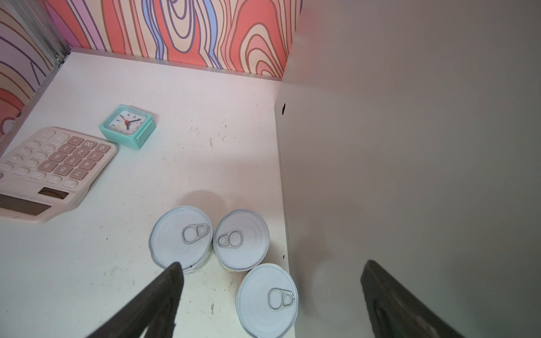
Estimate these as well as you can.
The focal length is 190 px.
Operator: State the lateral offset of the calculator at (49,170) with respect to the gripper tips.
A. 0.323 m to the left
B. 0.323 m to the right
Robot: A. 0.323 m to the left
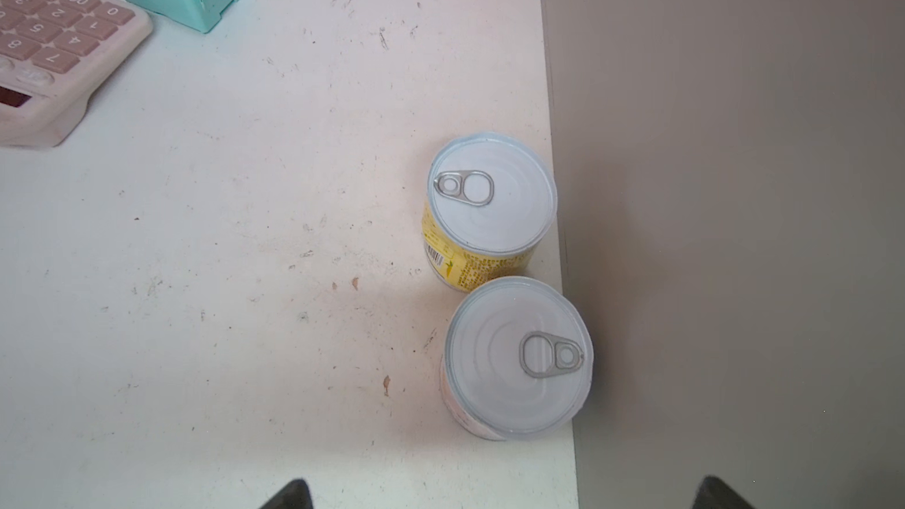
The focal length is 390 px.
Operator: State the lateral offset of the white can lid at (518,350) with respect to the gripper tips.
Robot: 0.011 m to the right.
